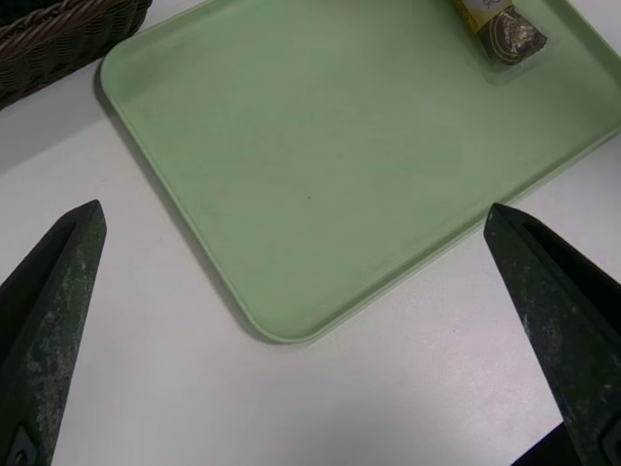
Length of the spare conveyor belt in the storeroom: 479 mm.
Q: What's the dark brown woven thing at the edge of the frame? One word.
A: Basket
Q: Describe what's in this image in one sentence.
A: A gripper's two dark fingers are over a white surface holding a light green tray with a small packaged item on it, and part of a dark woven basket shows in the top left corner.
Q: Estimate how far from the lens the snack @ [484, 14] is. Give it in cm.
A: 42.0
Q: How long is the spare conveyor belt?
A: The spare conveyor belt is 479 mm long.
